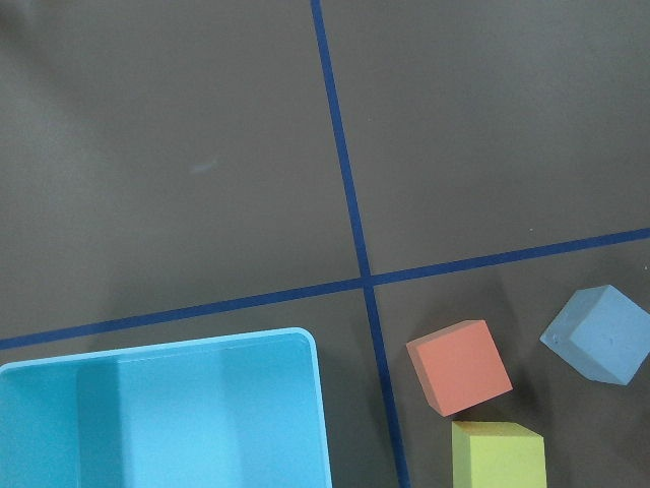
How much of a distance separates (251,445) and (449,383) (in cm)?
18.9

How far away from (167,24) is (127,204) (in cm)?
19.9

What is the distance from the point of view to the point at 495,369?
389mm

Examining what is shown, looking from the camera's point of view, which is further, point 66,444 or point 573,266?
point 573,266

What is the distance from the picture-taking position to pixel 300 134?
481 mm

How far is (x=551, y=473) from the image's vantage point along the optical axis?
0.430 metres

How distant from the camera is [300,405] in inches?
17.24

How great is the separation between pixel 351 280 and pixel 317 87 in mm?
202

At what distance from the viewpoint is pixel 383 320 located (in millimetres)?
452

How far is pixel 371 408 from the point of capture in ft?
1.442

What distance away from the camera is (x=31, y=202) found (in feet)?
1.546

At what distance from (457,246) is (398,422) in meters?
0.176

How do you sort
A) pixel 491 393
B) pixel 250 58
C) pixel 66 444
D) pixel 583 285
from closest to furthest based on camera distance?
pixel 491 393 → pixel 66 444 → pixel 583 285 → pixel 250 58

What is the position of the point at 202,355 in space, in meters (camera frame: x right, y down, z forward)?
(-0.116, 0.103, 0.446)

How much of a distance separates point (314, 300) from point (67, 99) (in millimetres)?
330

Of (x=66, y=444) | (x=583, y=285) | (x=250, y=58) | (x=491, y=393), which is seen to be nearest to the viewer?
(x=491, y=393)

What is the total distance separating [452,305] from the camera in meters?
0.454

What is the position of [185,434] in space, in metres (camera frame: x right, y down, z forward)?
(-0.128, 0.173, 0.433)

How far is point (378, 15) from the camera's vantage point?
1.647 feet

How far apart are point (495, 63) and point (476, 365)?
0.312 metres

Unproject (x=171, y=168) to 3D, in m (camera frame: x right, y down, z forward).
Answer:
(-0.155, -0.078, 0.476)

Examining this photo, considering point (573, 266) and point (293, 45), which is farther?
point (293, 45)
